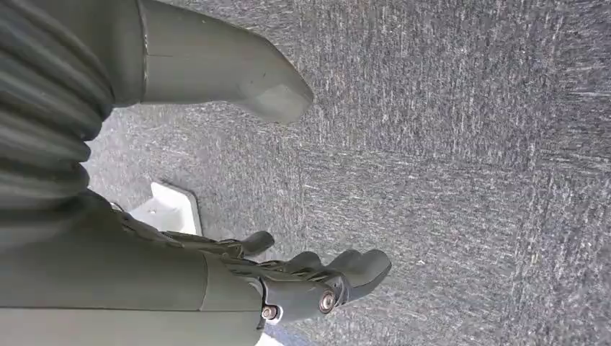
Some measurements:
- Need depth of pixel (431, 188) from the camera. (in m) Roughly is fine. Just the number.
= 0.65
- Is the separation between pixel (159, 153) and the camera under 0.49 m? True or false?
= False.
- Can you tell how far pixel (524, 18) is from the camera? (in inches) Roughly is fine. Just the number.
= 19
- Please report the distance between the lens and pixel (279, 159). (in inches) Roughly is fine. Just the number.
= 34
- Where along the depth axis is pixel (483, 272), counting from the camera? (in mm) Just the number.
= 643
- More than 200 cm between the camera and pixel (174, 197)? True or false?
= False.
